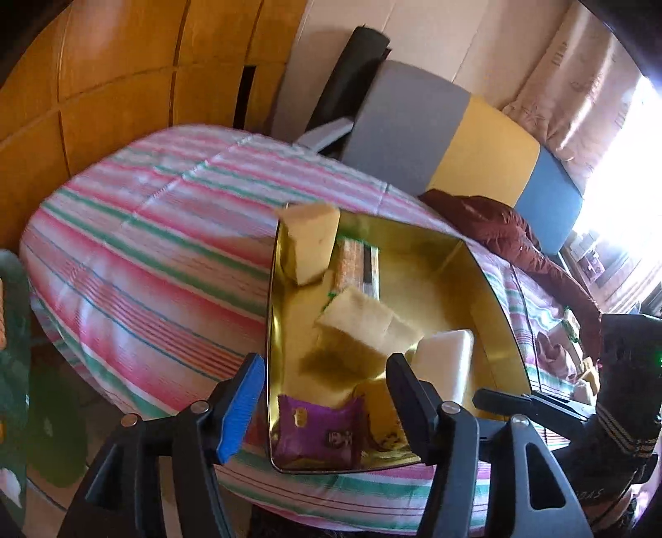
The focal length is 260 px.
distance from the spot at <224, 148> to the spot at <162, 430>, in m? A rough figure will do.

The distance is about 0.52 m.

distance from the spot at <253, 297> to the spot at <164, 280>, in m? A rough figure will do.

The distance is about 0.10 m.

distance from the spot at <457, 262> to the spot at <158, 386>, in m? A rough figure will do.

The distance is about 0.41 m.

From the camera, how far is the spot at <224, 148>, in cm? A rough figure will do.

It's roughly 44 cm from the lens.

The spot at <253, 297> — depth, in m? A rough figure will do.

0.25 m or so.

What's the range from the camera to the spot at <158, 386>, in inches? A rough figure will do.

About 7 in from the camera.

